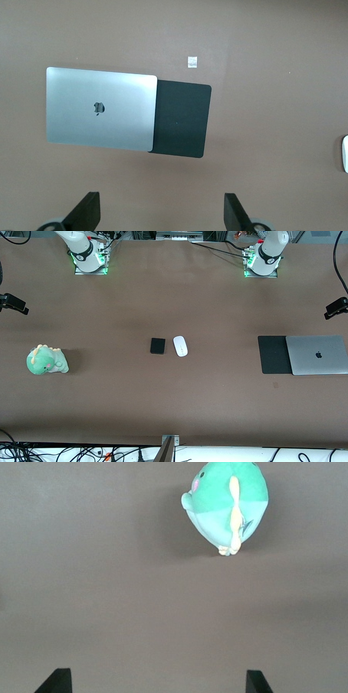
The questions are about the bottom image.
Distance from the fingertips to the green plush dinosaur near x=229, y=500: 26.1 centimeters.
